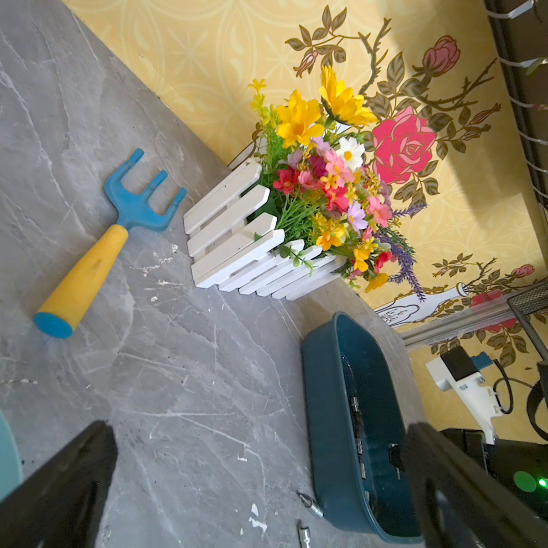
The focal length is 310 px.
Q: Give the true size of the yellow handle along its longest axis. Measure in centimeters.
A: Best guess, 10 centimeters.
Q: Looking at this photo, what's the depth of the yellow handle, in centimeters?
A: The depth is 20 centimeters.
